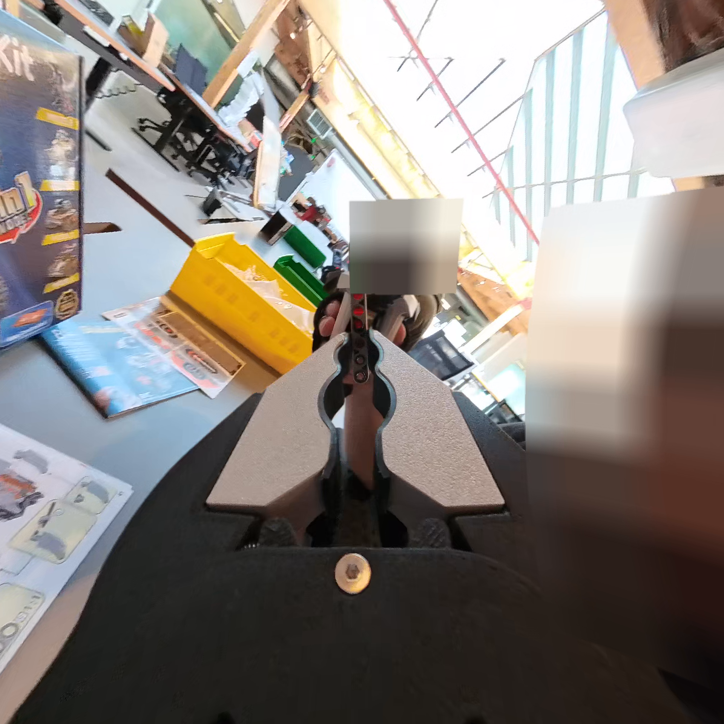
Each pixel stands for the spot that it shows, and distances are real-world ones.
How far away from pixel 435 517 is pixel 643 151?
281.7 centimetres

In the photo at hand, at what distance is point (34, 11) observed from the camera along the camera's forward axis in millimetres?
3004

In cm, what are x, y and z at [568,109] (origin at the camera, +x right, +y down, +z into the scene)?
(333.4, -408.4, 490.6)

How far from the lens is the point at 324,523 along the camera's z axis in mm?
398

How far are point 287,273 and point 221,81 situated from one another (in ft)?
19.868

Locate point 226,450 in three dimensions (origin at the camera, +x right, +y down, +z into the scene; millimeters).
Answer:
(-34, 22, 77)

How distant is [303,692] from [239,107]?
606.3cm

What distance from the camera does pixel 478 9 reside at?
14.909 feet

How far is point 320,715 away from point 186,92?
184.71 inches

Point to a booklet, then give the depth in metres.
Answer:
(113, 360), 0.338 metres

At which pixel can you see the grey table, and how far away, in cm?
(129, 250), 51.0 cm

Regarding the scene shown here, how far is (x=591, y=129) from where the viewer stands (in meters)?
4.728

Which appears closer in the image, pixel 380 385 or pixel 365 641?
pixel 365 641

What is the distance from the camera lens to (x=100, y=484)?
0.824ft

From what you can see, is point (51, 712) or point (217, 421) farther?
point (217, 421)

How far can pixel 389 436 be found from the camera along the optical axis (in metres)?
0.080

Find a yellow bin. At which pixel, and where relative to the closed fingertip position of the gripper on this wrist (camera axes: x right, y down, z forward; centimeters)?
(239,301), offset (-21.4, -9.1, 37.9)

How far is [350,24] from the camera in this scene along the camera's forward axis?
4.705 m

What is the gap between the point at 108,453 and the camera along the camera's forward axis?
27.3 cm
